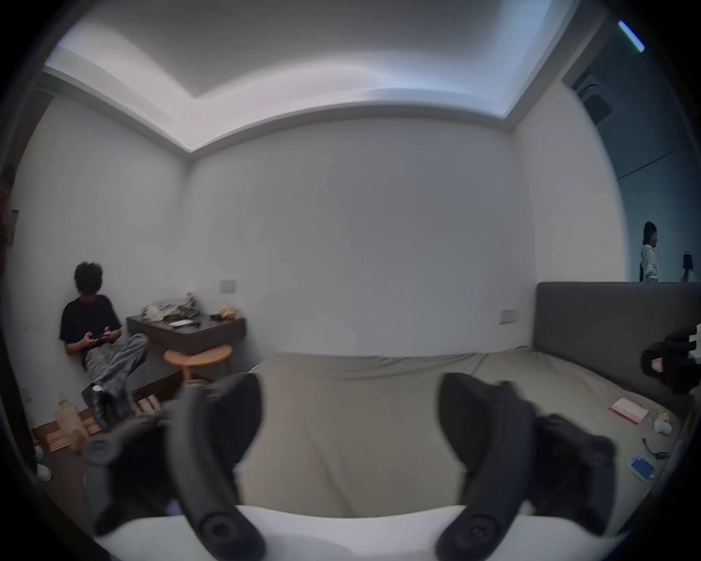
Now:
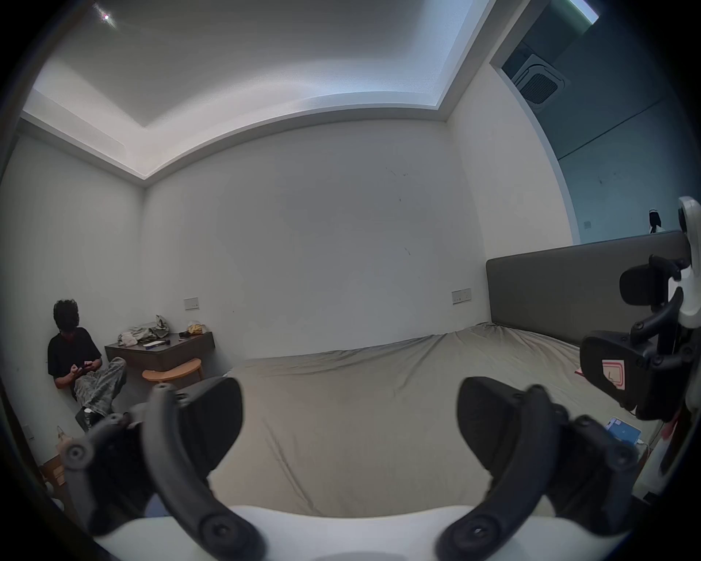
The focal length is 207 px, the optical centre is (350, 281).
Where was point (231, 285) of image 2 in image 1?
[274, 272]
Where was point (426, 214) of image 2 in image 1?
[485, 227]
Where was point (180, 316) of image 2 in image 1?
[214, 297]
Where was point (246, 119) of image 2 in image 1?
[304, 102]
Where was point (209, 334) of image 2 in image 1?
[242, 321]
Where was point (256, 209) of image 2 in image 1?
[310, 196]
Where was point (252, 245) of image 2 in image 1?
[302, 234]
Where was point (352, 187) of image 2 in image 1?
[415, 188]
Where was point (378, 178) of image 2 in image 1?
[441, 182]
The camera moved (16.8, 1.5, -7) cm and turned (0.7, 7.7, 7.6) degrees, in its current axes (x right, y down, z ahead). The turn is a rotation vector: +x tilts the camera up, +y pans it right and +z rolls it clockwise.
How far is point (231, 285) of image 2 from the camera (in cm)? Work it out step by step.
Same point in image 1: (274, 272)
Lens distortion: too large to triangulate
Depth ≈ 143.6 cm
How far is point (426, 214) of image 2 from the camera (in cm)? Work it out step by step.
Same point in image 1: (485, 227)
Lens distortion: too large to triangulate
Depth ≈ 145.8 cm
